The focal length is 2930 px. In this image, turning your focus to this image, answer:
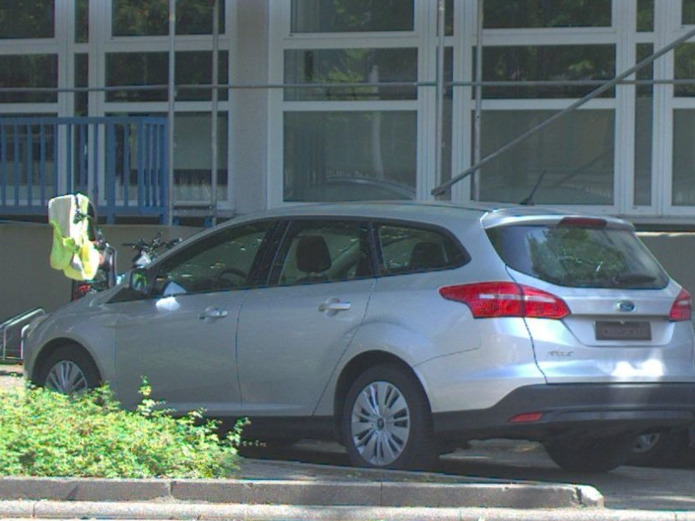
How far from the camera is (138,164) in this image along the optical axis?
24712 millimetres

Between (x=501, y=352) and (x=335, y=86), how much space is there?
454 inches

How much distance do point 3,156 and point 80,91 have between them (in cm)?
132

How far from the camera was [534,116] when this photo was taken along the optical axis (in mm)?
24724

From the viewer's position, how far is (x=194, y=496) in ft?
45.7

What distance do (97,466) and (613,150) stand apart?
35.6 ft

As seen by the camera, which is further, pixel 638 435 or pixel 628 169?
pixel 628 169

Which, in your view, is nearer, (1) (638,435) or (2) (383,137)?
(1) (638,435)

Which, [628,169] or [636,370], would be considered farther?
[628,169]

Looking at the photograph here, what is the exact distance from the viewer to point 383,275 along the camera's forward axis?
1569cm

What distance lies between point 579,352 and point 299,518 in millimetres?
1886

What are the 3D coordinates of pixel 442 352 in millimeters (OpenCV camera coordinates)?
(492, 468, 15090)

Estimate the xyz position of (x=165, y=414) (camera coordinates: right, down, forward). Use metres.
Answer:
(-1.04, 0.88, 16.73)

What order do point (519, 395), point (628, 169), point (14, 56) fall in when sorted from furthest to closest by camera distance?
point (14, 56) > point (628, 169) > point (519, 395)

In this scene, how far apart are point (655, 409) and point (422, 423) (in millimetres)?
1205

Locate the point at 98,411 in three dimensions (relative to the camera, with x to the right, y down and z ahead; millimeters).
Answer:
(-1297, 783, 15209)

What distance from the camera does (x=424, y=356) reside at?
49.6 feet

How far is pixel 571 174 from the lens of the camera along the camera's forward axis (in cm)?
2570

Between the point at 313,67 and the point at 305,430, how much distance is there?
414 inches

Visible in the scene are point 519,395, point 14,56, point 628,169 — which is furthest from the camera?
point 14,56

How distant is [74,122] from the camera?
89.0 feet

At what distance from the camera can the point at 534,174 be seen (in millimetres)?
25018

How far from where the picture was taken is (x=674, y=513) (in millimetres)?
14534
